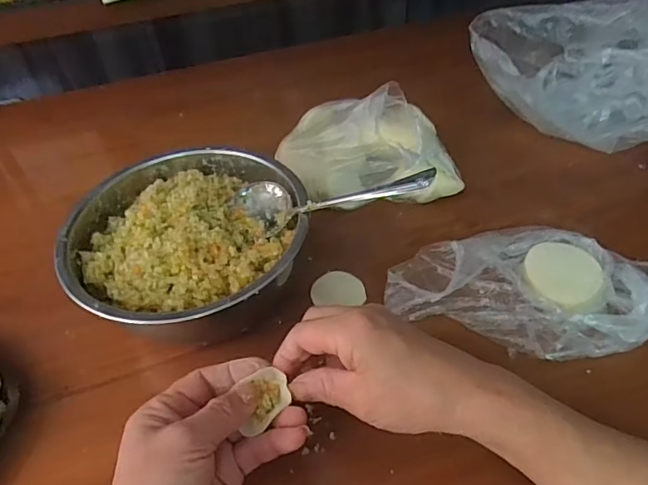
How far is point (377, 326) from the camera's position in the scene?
28.7cm

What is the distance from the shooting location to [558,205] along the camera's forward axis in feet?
1.68

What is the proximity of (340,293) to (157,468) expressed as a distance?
0.699 feet

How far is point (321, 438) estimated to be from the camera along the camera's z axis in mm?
342

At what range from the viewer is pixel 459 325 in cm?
39.7

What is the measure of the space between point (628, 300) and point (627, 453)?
171 mm

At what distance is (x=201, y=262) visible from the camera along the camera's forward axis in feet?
1.19

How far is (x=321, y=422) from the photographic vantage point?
350mm

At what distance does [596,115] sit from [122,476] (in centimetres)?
56.3

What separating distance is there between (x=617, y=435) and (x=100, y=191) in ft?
1.34

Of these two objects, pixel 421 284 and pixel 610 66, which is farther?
pixel 610 66

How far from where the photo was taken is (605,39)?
0.53m

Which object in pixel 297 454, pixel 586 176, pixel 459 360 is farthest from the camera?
pixel 586 176

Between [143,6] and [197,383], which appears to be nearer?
[197,383]

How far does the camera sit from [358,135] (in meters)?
0.47

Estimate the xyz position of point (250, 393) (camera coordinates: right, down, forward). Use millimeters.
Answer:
(-45, 93, 307)

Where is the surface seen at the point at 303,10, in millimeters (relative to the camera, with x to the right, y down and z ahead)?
(-34, -383, 820)

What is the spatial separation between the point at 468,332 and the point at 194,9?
655mm

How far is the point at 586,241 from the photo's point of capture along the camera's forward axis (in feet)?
1.42

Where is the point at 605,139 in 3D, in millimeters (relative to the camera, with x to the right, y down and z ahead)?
(309, -114, 548)

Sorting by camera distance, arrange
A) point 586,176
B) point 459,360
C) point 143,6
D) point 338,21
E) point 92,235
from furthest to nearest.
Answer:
point 338,21, point 143,6, point 586,176, point 92,235, point 459,360

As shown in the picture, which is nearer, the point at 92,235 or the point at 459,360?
the point at 459,360

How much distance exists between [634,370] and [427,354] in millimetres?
198
